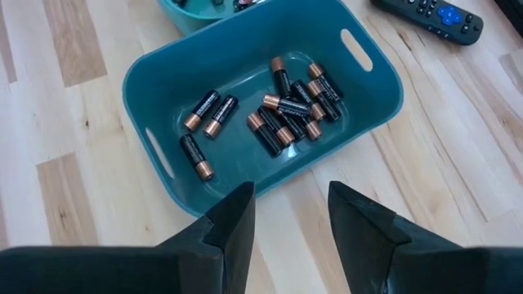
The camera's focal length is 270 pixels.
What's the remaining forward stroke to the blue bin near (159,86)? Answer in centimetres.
15.3

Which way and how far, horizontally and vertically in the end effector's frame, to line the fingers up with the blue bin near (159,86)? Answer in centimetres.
left 10.8, up 2.6

